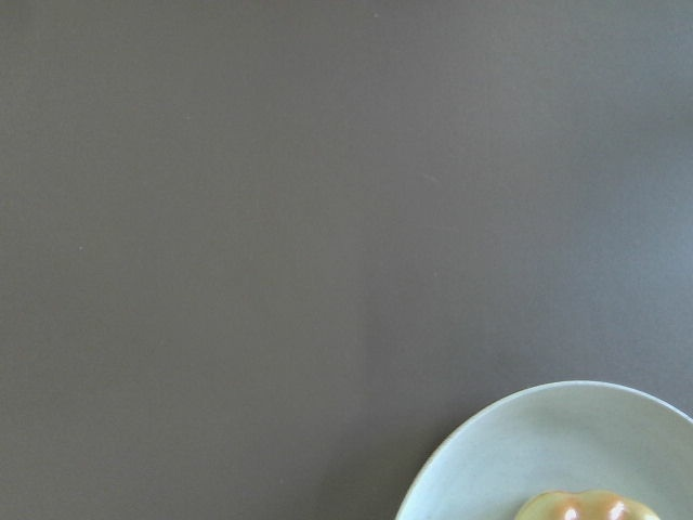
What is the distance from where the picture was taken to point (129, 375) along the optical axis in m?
0.24

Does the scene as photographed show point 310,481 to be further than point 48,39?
No

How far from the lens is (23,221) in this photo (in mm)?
242

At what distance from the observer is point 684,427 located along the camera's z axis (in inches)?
9.69

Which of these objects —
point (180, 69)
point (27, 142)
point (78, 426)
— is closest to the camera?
point (78, 426)

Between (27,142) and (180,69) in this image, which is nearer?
(27,142)

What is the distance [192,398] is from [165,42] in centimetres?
18.8

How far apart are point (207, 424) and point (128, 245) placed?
95mm

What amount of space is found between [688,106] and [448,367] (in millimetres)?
234

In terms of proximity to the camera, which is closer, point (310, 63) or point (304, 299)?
point (304, 299)

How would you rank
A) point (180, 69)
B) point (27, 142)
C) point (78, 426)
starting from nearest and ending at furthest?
1. point (78, 426)
2. point (27, 142)
3. point (180, 69)

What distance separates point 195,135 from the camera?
0.868 ft

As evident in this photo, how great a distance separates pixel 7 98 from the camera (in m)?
0.25

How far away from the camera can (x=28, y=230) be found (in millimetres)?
242

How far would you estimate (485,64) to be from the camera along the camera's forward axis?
302 mm

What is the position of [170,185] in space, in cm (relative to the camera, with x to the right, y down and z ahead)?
(-9.0, -3.9, 25.7)

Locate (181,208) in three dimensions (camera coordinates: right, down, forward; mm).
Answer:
(-84, -28, 256)

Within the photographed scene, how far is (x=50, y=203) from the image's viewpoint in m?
0.25

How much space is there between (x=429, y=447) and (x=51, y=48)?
28.3 centimetres

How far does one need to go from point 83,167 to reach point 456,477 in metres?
0.24

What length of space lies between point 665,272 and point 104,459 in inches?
12.43

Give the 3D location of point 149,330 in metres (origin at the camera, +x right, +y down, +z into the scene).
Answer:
(-0.095, 0.033, 0.242)

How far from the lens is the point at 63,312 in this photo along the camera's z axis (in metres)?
0.24
